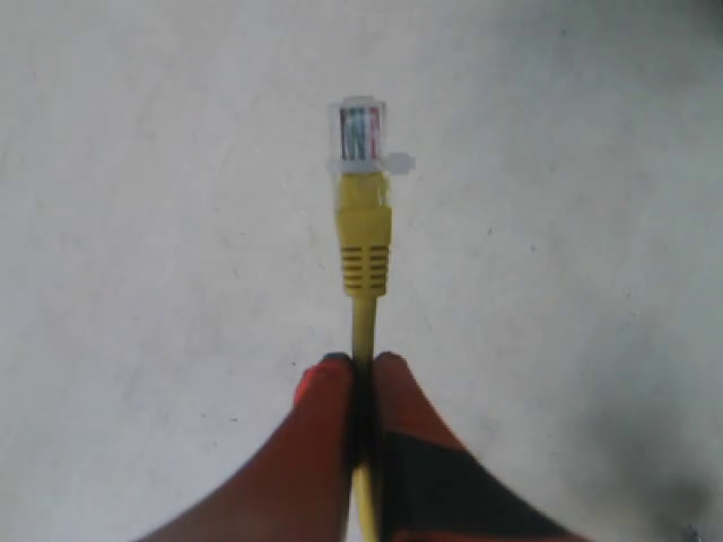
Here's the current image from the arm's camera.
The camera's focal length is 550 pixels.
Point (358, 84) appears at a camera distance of 23 centimetres.
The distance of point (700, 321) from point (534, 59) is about 12 centimetres.
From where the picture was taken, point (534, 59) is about 22 centimetres away.
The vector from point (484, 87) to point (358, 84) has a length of 5 centimetres.
